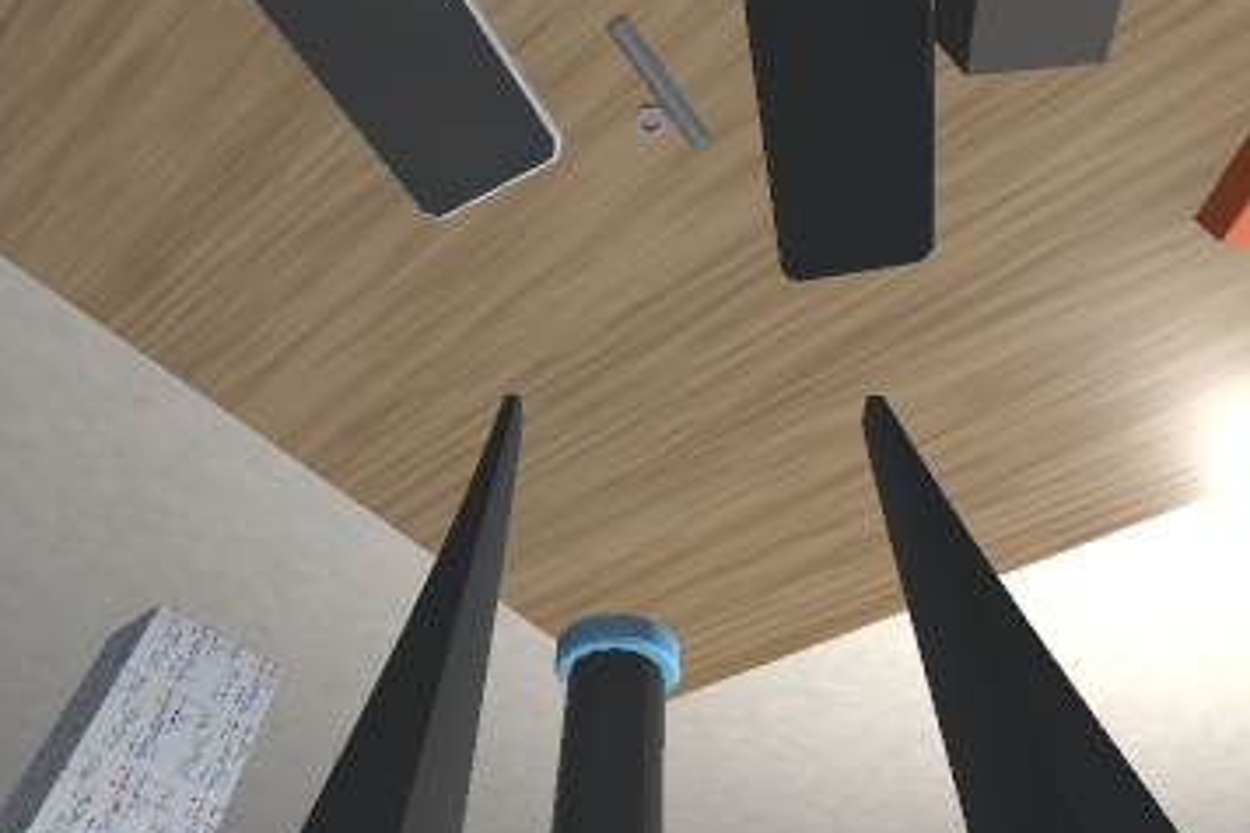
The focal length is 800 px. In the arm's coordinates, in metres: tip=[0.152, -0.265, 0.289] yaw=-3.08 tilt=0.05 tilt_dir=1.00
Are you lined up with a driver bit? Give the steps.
Driver bit: pixel (656, 78)
Spot straight below the gripper: (682, 66)
Error right in the picture ≈ -0.010 m
Error up in the picture ≈ -0.002 m
Picture right, in the arm's axes = (cos(yaw), sin(yaw)) = (cos(-3.08), sin(-3.08)) = (-0.998, -0.062)
Picture up, in the arm's axes = (-sin(yaw), cos(yaw)) = (0.062, -0.998)
Move = error right × picture right + error up × picture up = -0.010 × (-0.998, -0.062) + (-0.002) × (0.062, -0.998) = (0.010, 0.003) m
Target = tip + move = (0.152, -0.265) + (0.010, 0.003) = (0.162, -0.262) m
Length of the move = √(0.010² + 0.003²) = 0.010 m
Lined up (within 0.02 m)? 0.010 < 0.02, so yes
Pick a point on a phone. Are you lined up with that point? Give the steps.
Phone: pixel (849, 99)
Spot straight below the gripper: (682, 66)
Error right in the picture ≈ 0.069 m
Error up in the picture ≈ -0.010 m
Picture right, in the arm's axes = (cos(yaw), sin(yaw)) = (cos(-3.08), sin(-3.08)) = (-0.998, -0.062)
Picture up, in the arm's axes = (-sin(yaw), cos(yaw)) = (0.062, -0.998)
Move = error right × picture right + error up × picture up = 0.069 × (-0.998, -0.062) + (-0.010) × (0.062, -0.998) = (-0.069, 0.006) m
Target = tip + move = (0.152, -0.265) + (-0.069, 0.006) = (0.083, -0.259) m
Length of the move = √((-0.069)² + 0.006²) = 0.069 m
Lined up (within 0.02 m)? 0.069 ≥ 0.02, so no
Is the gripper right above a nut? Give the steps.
Nut: pixel (649, 110)
Spot straight below the gripper: (682, 66)
Error right in the picture ≈ -0.013 m
Error up in the picture ≈ -0.016 m
Picture right, in the arm's axes = (cos(yaw), sin(yaw)) = (cos(-3.08), sin(-3.08)) = (-0.998, -0.062)
Picture up, in the arm's axes = (-sin(yaw), cos(yaw)) = (0.062, -0.998)
Move = error right × picture right + error up × picture up = -0.013 × (-0.998, -0.062) + (-0.016) × (0.062, -0.998) = (0.012, 0.017) m
Target = tip + move = (0.152, -0.265) + (0.012, 0.017) = (0.164, -0.248) m
Length of the move = √(0.012² + 0.017²) = 0.021 m
Lined up (within 0.02 m)? 0.021 ≥ 0.02, so no
